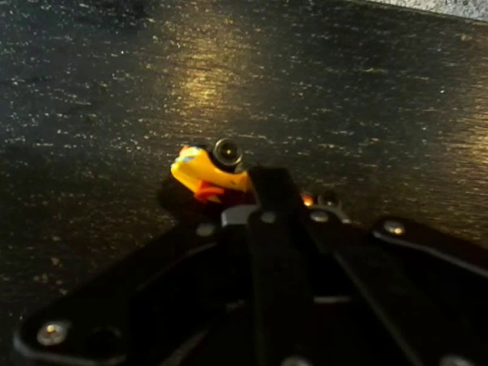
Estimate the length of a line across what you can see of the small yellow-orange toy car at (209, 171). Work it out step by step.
Physical size ≈ 2.4 cm
Edges: (205, 148), (215, 201)
Size in the image = √((215 - 205)² + (201 - 148)²) = 54 px
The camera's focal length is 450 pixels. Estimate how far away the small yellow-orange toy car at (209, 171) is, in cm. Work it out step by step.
Depth = focal length · physical size / size in the image = 450 · 2.4 / 54 = 20.0 cm
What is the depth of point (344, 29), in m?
0.24
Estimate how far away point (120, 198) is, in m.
0.19
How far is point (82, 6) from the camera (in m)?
0.21
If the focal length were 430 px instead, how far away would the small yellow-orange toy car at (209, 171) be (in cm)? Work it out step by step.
Depth = focal length · physical size / size in the image = 430 · 2.4 / 54 = 19.1 cm
